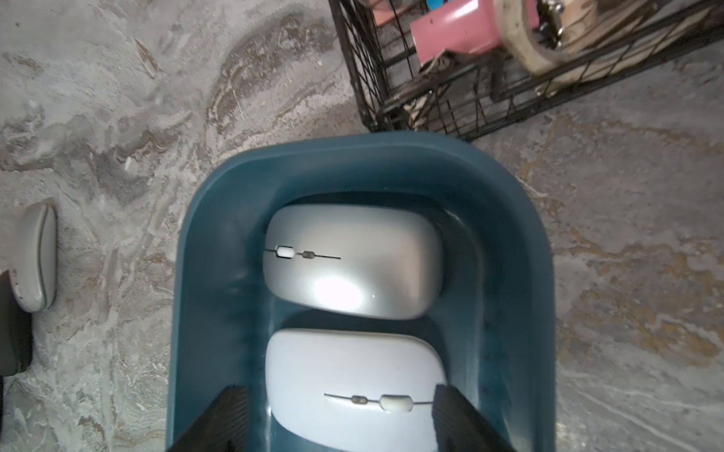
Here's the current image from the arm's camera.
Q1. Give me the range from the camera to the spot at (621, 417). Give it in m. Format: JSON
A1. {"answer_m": 0.139}

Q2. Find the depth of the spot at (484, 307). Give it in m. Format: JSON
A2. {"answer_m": 0.153}

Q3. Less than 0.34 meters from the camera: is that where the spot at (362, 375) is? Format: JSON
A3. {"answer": true}

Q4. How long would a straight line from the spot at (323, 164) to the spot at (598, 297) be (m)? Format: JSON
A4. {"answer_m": 0.141}

